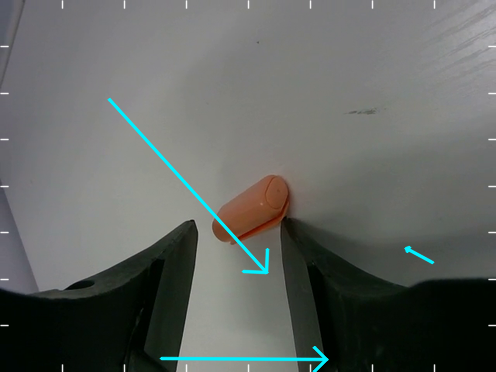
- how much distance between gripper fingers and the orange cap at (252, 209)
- around 0.015 metres
